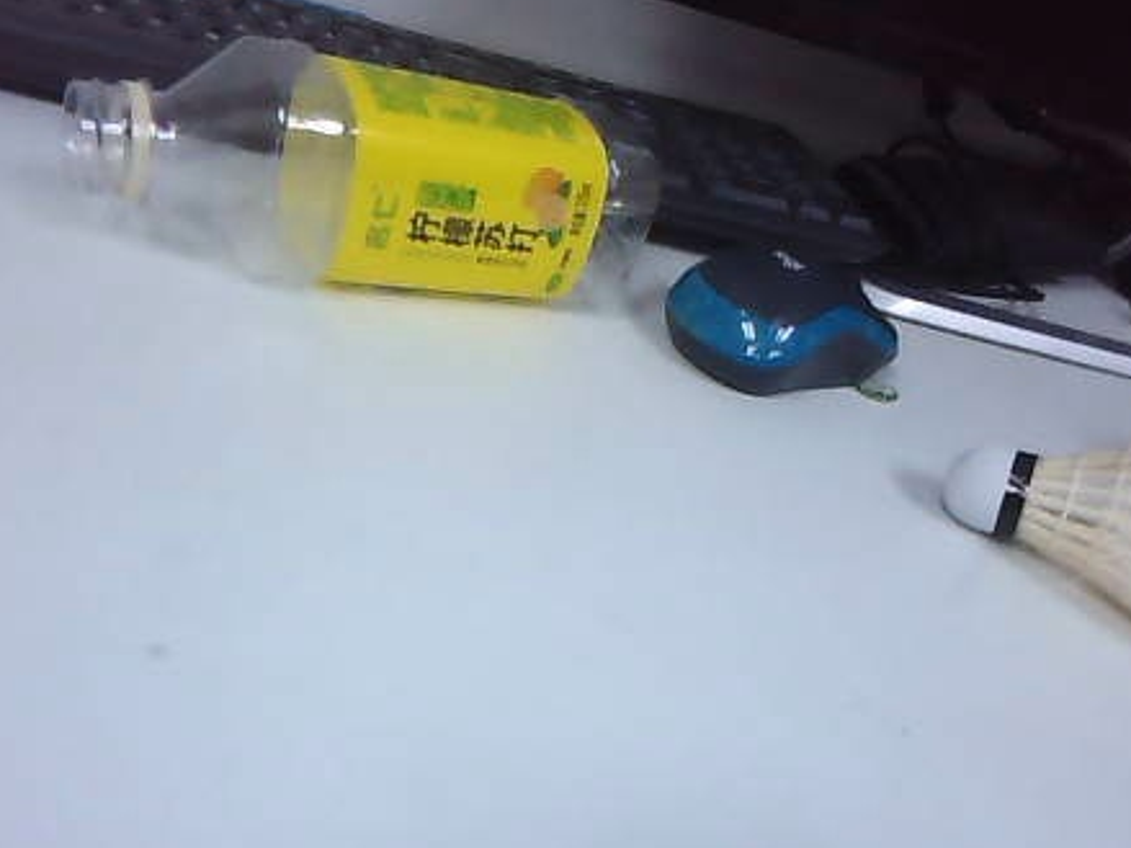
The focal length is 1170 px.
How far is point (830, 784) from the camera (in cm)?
25.5
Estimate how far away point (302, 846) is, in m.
0.201
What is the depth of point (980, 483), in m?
0.357
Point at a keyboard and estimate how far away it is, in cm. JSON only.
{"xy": [21, 11], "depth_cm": 39.9}
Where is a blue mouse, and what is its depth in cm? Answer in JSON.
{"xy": [771, 320], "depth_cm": 38.0}
